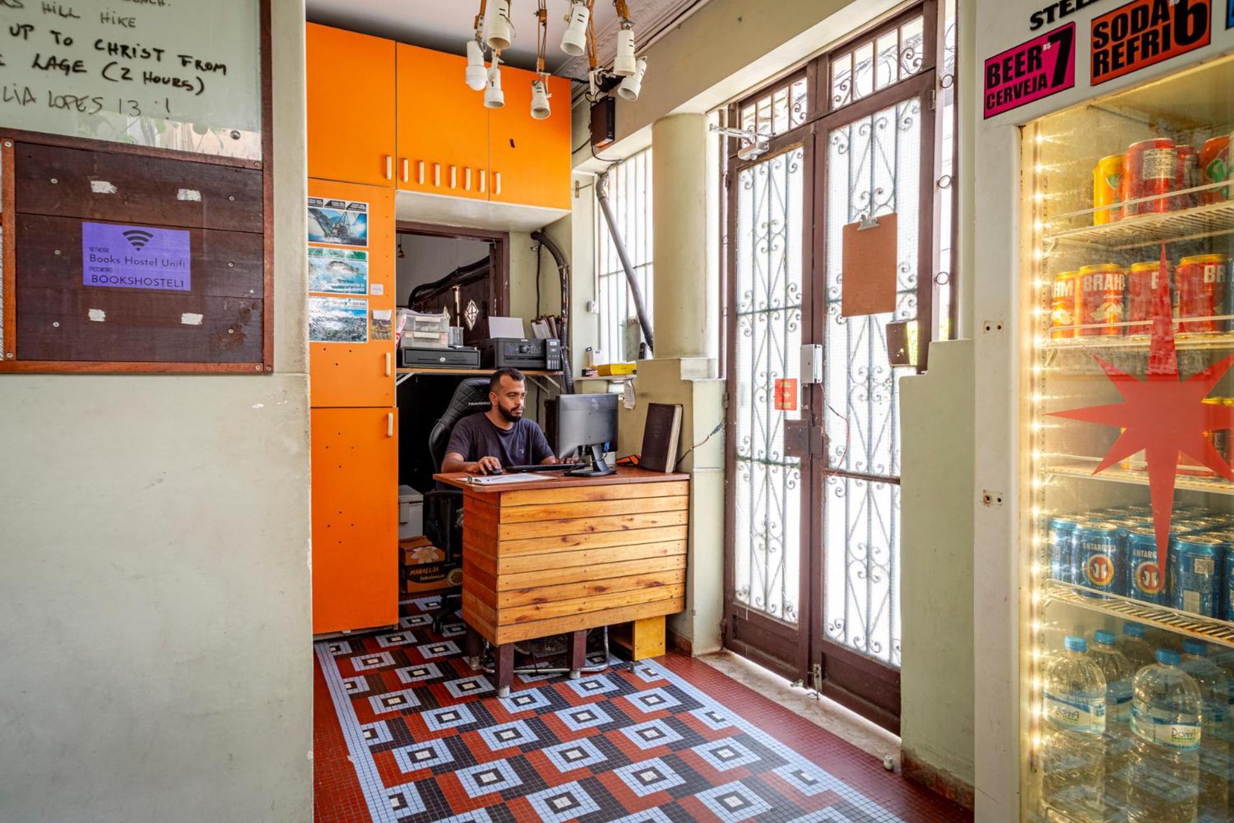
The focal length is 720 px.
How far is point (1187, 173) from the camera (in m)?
1.701
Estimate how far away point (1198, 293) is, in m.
1.647
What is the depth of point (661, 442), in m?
3.787
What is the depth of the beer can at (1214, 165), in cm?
165.1
